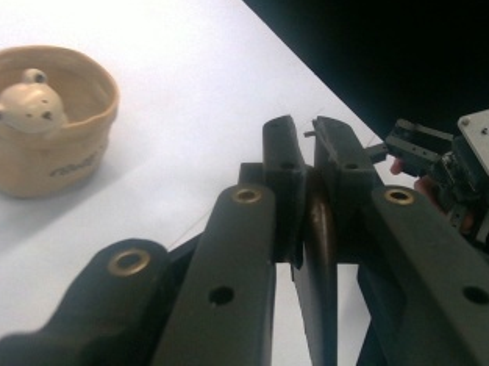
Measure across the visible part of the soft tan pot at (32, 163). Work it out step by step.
Actual size ≈ 10.2 cm
Edge pixels: (32, 196), (49, 47)
Size in pixels = sqrt((49 - 32)^2 + (196 - 47)^2) = 150 px
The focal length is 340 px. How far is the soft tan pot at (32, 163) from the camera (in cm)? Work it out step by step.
Distance = focal length * actual size / size in pixels = 340 * 10.2 / 150 = 23.1 cm
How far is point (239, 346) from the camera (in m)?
0.05
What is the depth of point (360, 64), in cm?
87.9
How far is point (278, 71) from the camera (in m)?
0.52
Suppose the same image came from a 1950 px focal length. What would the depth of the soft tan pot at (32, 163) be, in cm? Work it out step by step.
Distance = focal length * actual size / size in pixels = 1950 * 10.2 / 150 = 132.6 cm
